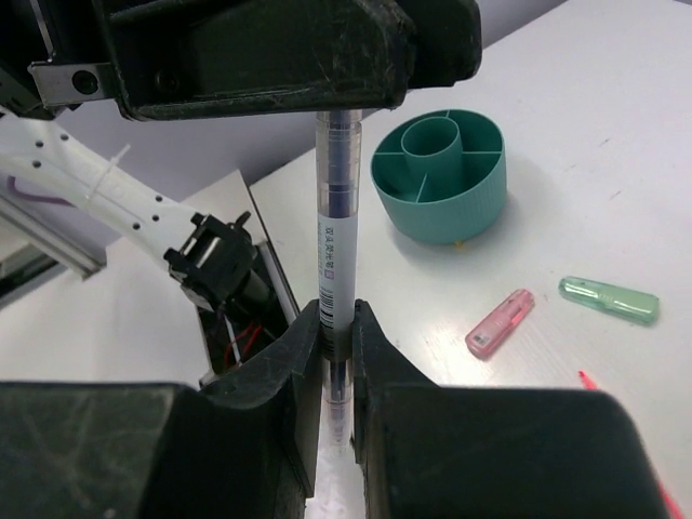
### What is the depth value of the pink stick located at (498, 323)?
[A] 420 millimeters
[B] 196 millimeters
[A] 420 millimeters

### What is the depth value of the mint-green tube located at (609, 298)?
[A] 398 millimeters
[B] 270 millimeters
[A] 398 millimeters

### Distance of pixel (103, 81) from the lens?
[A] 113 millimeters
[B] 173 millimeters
[A] 113 millimeters

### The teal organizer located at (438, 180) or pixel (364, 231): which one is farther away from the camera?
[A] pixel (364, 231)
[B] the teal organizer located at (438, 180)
[A] pixel (364, 231)

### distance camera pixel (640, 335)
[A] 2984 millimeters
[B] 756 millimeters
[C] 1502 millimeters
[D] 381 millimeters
[D] 381 millimeters

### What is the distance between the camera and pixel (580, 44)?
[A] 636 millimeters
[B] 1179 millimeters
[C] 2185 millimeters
[A] 636 millimeters

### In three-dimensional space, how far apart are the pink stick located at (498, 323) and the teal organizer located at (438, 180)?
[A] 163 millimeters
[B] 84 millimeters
[A] 163 millimeters

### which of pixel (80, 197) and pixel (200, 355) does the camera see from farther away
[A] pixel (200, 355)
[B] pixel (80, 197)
[A] pixel (200, 355)

